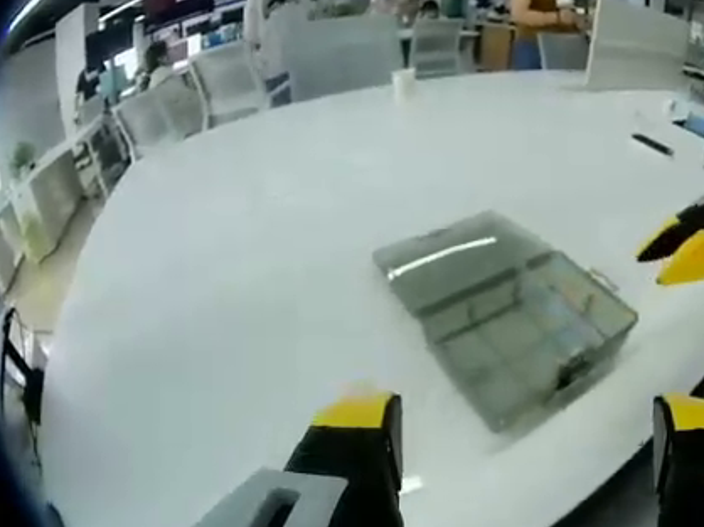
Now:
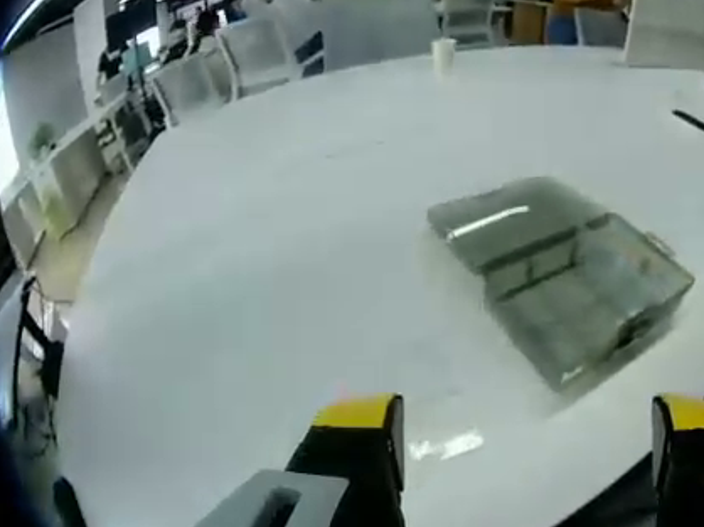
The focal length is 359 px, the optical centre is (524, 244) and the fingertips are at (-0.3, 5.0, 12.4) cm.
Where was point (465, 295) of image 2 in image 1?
[407, 337]
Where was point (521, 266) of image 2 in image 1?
[461, 308]
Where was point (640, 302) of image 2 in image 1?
[582, 342]
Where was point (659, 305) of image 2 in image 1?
[596, 348]
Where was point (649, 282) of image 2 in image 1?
[592, 319]
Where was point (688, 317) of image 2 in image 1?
[633, 354]
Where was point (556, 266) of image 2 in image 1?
[498, 307]
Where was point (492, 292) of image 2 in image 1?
[432, 334]
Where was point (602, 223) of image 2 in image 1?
[543, 261]
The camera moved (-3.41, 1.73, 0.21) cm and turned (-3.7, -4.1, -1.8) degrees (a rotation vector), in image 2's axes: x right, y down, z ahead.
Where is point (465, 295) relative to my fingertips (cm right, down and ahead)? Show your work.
Same point in image 1: (407, 337)
Lens distortion: too large to triangulate
Depth by eye ≈ 33.0 cm
Right of the camera = (x - centre x) × depth / focal length = (465 - 524) × 33.0 / 359 = -5.4 cm
Down from the camera = (y - centre y) × depth / focal length = (295 - 244) × 33.0 / 359 = 4.7 cm
Offset = (right, down, depth) - fingertips = (-5.4, 4.7, 33.0) - (-0.3, 5.0, 12.4) = (-5.1, -0.3, 20.6) cm
Between the fingers? no
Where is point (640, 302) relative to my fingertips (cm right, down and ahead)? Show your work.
Same point in image 1: (582, 342)
Lens distortion: too large to triangulate
Depth by eye ≈ 28.9 cm
Right of the camera ≈ 9.9 cm
Down from the camera ≈ 4.9 cm
Offset = (right, down, depth) - fingertips = (9.9, 4.9, 28.9) - (-0.3, 5.0, 12.4) = (10.2, -0.1, 16.5) cm
Between the fingers? no
